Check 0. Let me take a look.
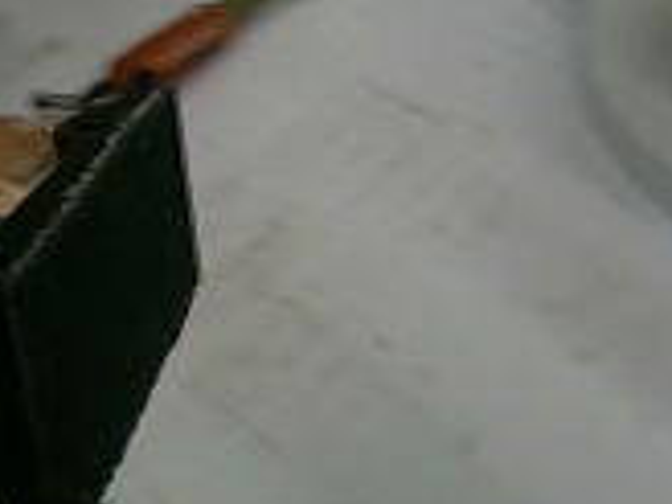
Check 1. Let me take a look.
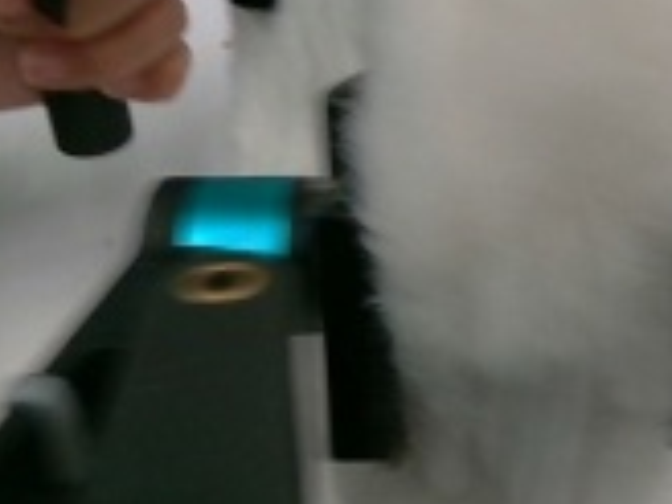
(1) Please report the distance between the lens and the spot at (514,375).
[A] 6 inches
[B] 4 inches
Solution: [B]
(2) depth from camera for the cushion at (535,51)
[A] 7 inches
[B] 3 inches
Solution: [B]
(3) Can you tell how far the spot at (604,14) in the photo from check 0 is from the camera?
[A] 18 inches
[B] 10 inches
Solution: [B]
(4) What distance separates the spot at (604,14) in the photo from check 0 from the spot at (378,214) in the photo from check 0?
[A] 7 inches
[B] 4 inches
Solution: [B]
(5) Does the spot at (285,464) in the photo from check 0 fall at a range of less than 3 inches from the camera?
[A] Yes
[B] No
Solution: [B]
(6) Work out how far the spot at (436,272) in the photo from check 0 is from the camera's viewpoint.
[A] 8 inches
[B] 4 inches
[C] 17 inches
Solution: [A]
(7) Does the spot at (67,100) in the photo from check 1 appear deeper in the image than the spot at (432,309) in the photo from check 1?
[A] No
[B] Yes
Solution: [B]
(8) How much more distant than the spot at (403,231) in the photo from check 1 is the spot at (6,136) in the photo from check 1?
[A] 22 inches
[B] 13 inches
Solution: [B]
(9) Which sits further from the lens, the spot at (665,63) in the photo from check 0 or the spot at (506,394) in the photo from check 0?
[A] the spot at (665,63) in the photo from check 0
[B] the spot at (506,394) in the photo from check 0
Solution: [A]
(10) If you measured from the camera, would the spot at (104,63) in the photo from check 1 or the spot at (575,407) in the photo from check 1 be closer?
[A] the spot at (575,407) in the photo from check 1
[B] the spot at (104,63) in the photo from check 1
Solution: [A]
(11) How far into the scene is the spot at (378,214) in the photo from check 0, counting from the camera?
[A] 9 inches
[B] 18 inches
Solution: [A]
